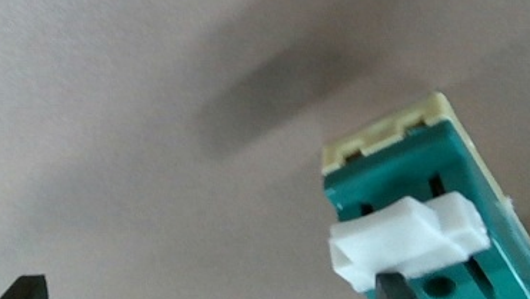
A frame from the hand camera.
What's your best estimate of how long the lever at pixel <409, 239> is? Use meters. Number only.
0.041
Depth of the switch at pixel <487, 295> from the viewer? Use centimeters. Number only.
15.0
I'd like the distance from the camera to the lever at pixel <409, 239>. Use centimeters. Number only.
14.2
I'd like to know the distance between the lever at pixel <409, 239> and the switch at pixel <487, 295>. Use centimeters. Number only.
3.1
